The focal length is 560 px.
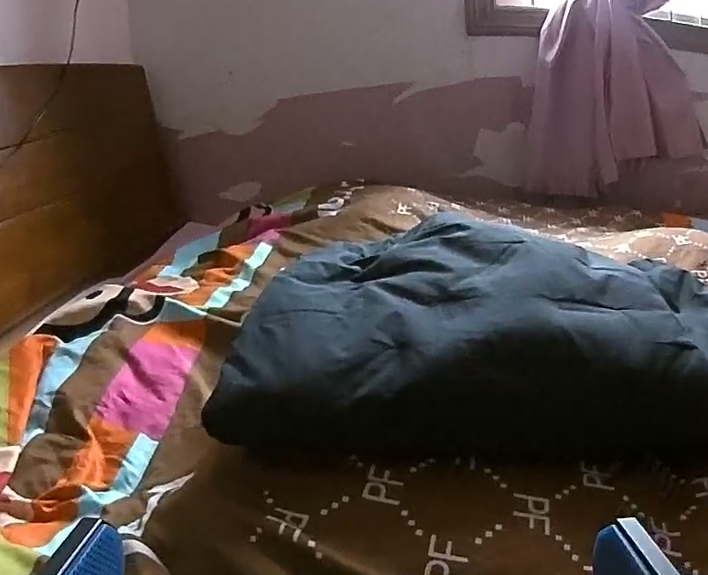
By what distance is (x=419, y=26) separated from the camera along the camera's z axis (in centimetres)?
131.7

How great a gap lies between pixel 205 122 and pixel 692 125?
4.250 feet

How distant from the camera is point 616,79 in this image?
46.89 inches

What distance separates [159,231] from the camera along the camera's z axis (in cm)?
140.0

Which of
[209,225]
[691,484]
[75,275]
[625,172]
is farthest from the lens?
[209,225]

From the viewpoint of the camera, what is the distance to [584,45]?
3.927ft

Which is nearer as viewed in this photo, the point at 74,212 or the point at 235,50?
the point at 74,212

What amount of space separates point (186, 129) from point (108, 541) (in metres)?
1.53

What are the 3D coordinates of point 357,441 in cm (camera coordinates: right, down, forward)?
(0.2, 10.5, 37.3)

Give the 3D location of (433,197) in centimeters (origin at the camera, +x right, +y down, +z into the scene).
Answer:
(16.4, -18.9, 115.6)

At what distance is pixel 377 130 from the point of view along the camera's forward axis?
141.9cm

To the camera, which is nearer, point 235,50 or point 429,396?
point 429,396

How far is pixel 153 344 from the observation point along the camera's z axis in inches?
26.72

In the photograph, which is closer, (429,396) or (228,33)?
(429,396)

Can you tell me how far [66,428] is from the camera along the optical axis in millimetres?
539

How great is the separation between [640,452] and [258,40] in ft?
4.46

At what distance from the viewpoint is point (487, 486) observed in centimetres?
36.0

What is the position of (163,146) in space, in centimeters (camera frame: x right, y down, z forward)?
(-54.0, -41.4, 151.0)

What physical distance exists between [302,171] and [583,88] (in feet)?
2.47

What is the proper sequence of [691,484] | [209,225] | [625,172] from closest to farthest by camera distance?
[691,484] → [625,172] → [209,225]

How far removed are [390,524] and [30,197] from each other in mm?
907

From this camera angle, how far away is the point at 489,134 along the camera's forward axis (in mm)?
1376

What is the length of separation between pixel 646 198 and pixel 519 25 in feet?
1.80
